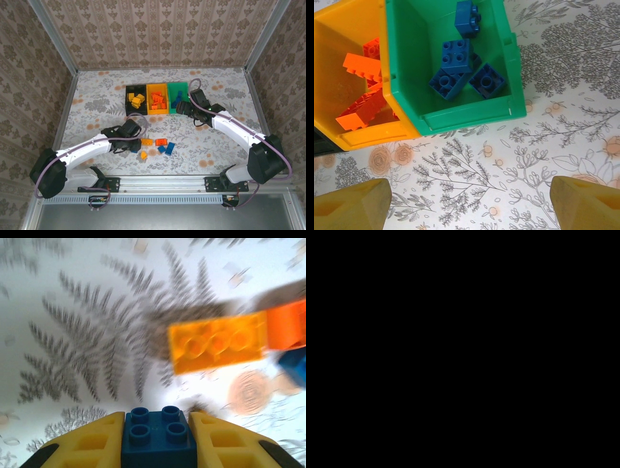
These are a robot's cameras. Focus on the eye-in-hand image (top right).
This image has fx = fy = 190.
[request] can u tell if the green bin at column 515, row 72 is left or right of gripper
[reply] right
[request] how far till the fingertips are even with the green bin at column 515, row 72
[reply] 8.6 centimetres
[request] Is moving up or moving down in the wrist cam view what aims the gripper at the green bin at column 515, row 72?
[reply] up
